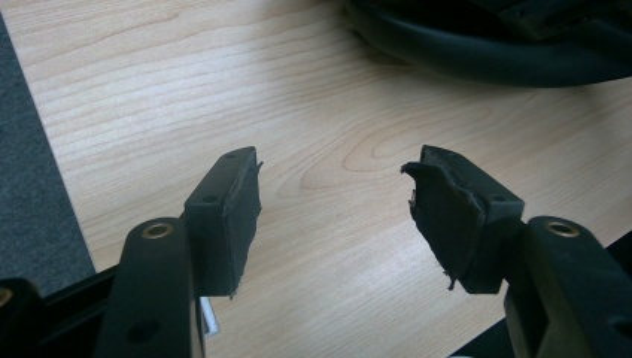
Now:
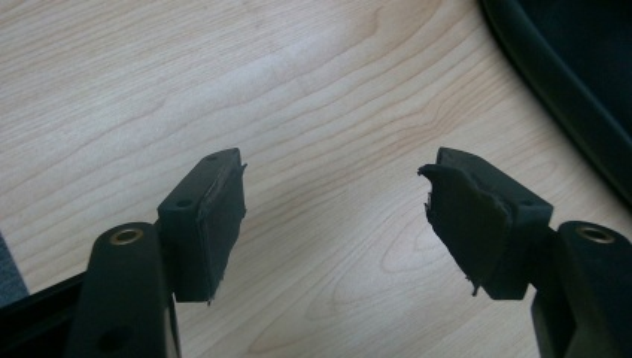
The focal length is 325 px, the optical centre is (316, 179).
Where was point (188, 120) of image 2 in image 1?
[197, 30]
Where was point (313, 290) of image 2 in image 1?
[286, 174]
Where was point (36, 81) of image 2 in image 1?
out of view
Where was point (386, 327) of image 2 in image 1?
[343, 212]
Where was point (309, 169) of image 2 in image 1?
[291, 82]
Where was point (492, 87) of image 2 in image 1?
hidden
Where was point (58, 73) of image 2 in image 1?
out of view
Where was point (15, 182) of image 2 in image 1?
[47, 55]
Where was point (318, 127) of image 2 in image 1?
[302, 52]
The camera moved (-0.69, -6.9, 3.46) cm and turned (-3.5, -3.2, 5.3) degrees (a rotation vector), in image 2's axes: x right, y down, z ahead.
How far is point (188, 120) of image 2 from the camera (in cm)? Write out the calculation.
Same point in image 1: (197, 30)
Lens distortion: small
With the camera's turn undone = (197, 30) rotated by (3.5, 3.2, -5.3) degrees = (200, 20)
Shift in y = 20 − 120 = -100 px
Pixels from centre = 20 − 179 = -159 px
Depth = (focal length × move down − pixels from centre × move ahead) / shift = (325 × (-6.9) − (-159) × 3.46) / (-100) = (-2242.5 − (-550.14)) / (-100) = -1692.36 / (-100) = 16.9 cm
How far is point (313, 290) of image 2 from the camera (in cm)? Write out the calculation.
Same point in image 1: (286, 174)
Lens distortion: small
With the camera's turn undone = (286, 174) rotated by (3.5, 3.2, -5.3) degrees = (303, 156)
Shift in y = 156 − 290 = -134 px
Pixels from centre = 156 − 179 = -23 px
Depth = (focal length × move down − pixels from centre × move ahead) / shift = (325 × (-6.9) − (-23) × 3.46) / (-134) = (-2242.5 − (-79.58)) / (-134) = -2162.92 / (-134) = 16.1 cm
